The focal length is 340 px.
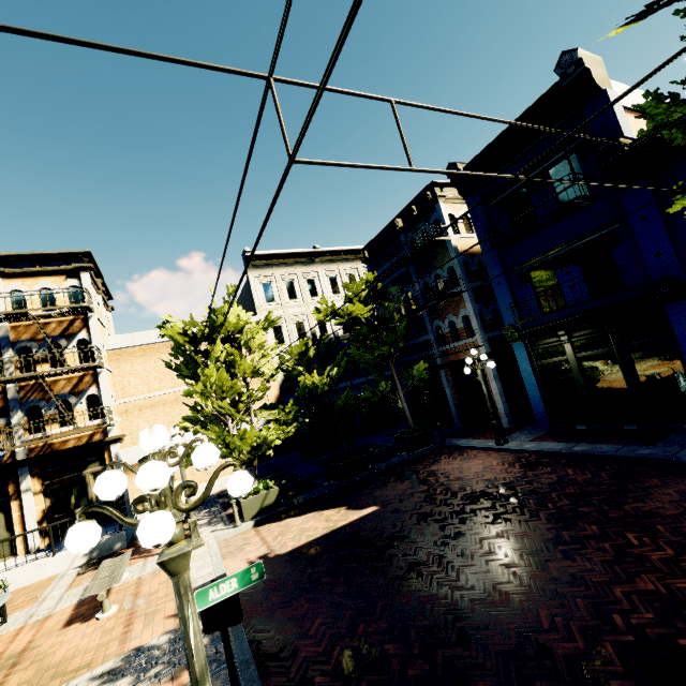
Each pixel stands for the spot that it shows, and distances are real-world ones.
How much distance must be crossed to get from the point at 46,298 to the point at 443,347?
61.2ft

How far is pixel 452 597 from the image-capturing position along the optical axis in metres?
5.57

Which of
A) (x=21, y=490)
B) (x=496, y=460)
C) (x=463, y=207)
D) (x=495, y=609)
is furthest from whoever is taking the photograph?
(x=463, y=207)

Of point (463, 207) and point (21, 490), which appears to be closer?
point (21, 490)

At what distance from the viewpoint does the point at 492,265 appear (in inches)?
561

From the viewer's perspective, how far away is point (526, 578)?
18.3 feet

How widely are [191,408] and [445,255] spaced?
43.3 ft

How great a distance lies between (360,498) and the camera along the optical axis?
11352mm

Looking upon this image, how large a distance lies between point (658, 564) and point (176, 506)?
681 cm

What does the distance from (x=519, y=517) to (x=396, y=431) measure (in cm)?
1418

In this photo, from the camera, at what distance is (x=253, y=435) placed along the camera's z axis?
39.7 ft

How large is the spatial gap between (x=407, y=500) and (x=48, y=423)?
1455cm

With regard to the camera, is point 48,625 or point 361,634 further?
point 48,625

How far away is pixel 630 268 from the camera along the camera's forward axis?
1040 cm

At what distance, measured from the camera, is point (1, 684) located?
624cm

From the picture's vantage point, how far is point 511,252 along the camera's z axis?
13.7 meters

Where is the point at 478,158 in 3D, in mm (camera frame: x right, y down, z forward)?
(5374, -7328, 13594)

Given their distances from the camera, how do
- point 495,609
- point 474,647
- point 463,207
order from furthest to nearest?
point 463,207, point 495,609, point 474,647

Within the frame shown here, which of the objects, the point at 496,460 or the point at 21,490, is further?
the point at 21,490

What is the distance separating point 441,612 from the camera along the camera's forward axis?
17.4 feet

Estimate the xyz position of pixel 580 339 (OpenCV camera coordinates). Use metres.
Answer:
(8.23, -0.13, 11.88)

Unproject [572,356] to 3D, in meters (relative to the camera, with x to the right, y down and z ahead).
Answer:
(8.15, 0.48, 12.16)

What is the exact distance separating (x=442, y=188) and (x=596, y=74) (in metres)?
7.24
